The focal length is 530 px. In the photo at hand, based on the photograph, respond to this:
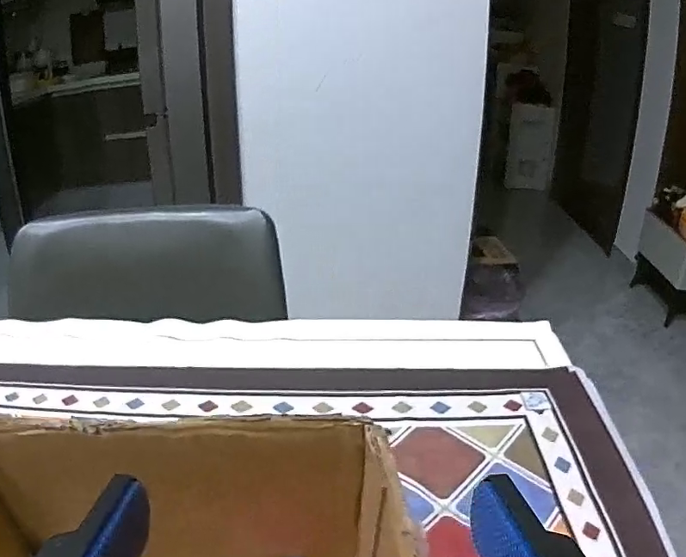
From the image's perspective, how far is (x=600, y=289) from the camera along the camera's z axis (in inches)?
87.33

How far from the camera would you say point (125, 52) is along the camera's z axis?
3135mm

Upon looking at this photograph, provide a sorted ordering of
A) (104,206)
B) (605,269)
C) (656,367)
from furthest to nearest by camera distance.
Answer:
(104,206) > (605,269) > (656,367)

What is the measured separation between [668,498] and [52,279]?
152.9 cm

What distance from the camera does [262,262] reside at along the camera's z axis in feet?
2.039

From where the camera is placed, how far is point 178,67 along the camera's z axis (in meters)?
1.298

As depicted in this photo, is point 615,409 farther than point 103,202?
No

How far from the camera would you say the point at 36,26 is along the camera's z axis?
116.89 inches

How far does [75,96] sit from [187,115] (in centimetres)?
216.3

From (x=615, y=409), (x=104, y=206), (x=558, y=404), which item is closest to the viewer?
(x=558, y=404)

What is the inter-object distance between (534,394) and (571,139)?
299.3cm

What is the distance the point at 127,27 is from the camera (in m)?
3.088

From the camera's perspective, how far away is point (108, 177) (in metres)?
3.188

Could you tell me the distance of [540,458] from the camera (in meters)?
0.418

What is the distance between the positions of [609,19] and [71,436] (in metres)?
3.130

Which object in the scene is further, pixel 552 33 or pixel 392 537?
pixel 552 33

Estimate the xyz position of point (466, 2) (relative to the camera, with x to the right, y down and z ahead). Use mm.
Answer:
(291, -650, 1099)

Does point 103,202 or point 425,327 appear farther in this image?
point 103,202

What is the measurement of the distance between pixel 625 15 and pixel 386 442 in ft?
9.463

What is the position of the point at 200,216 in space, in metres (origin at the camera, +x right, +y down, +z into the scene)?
(-0.171, -0.078, 0.627)

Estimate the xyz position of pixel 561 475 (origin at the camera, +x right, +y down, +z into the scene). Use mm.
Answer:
(187, 161, 398)

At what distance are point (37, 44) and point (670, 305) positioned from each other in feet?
13.430

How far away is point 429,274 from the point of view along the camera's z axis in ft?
4.699
